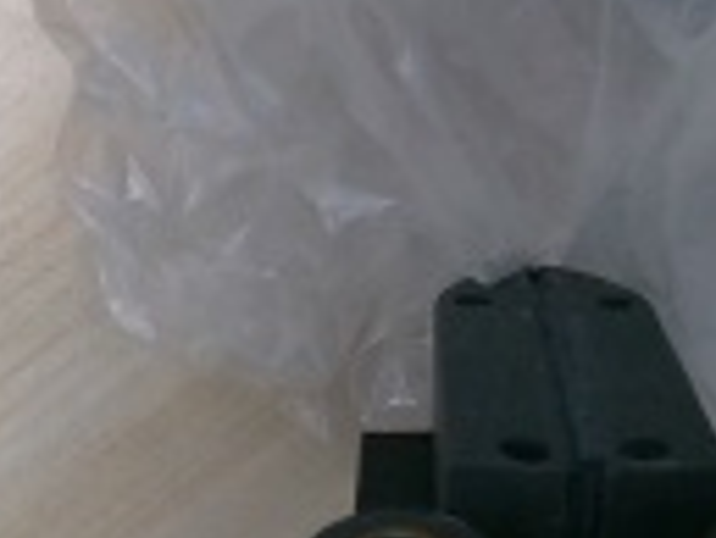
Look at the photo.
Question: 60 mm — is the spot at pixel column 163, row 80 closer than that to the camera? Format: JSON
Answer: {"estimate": false}

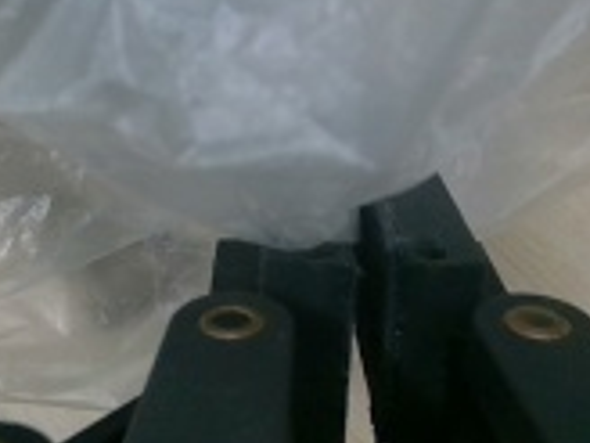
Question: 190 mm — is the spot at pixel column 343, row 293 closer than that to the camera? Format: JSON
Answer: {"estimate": true}

